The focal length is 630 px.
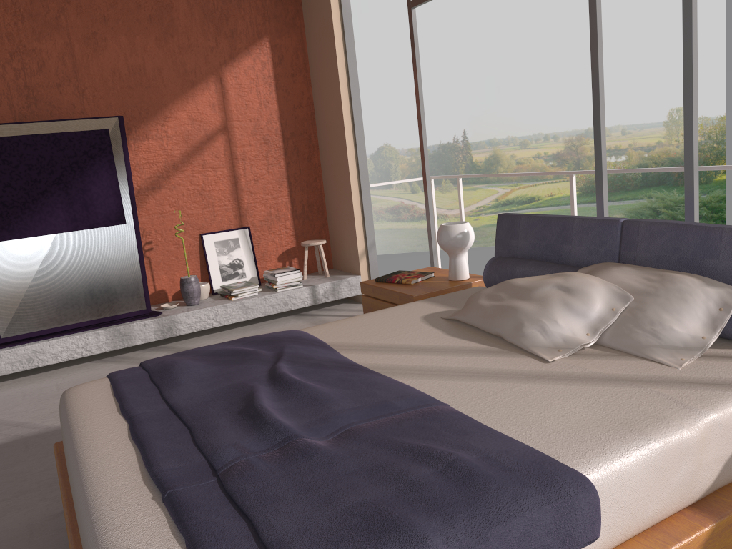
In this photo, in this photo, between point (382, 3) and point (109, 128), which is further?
point (382, 3)

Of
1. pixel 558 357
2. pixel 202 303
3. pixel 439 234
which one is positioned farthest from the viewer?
pixel 202 303

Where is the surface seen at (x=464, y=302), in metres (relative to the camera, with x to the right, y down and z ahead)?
(0.50, 0.14, 3.24)

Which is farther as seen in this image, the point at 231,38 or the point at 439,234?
the point at 231,38

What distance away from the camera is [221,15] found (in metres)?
5.54

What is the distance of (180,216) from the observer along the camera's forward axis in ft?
17.0

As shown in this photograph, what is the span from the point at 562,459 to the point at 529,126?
69.2 ft

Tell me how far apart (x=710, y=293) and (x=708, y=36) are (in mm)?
21351

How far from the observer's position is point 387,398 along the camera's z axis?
204 centimetres

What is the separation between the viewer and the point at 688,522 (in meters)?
1.70

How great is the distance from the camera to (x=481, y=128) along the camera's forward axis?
21647 millimetres

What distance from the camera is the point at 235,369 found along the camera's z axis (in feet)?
8.08

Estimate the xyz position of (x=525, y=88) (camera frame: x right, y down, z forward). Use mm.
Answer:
(5325, -6207, 21129)

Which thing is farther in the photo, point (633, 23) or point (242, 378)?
point (633, 23)

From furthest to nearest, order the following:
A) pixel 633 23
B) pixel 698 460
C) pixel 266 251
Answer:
1. pixel 633 23
2. pixel 266 251
3. pixel 698 460

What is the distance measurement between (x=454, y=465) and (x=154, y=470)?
2.67 feet

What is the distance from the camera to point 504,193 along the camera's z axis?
21950 mm

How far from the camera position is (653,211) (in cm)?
2120

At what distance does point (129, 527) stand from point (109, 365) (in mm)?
3598

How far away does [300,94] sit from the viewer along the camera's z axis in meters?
5.97

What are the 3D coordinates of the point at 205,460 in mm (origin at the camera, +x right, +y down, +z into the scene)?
(-447, 517, 1765)

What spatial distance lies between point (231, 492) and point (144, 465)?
40 centimetres

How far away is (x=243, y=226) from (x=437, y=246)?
1875mm
